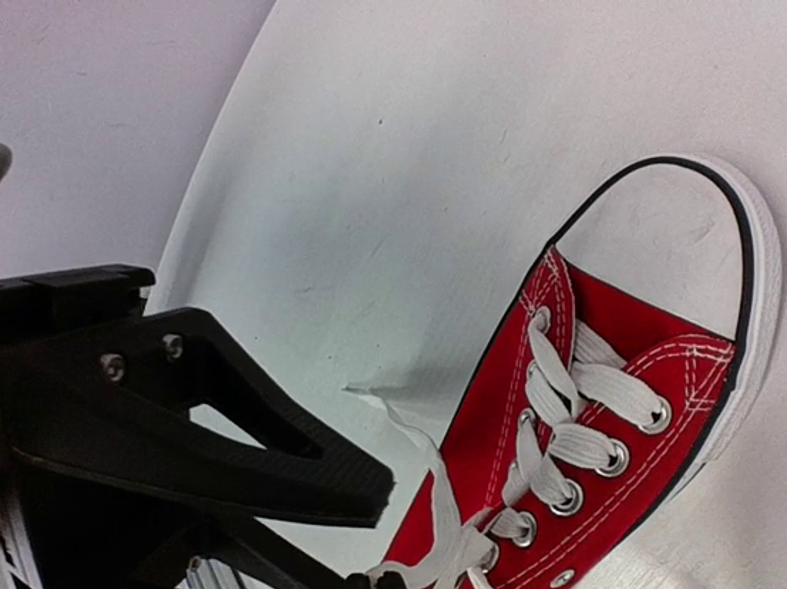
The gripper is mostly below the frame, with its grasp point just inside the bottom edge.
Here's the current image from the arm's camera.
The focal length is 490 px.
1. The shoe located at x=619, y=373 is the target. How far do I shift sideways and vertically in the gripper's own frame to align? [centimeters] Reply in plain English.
In the gripper's frame, pointing the fingers straight at the shoe located at x=619, y=373 calls for a shift of 6.0 cm right and 2.9 cm up.
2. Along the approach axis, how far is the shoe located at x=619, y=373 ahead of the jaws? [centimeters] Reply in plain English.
The forward distance from the fingertips along the gripper's axis to the shoe located at x=619, y=373 is 3.8 cm.
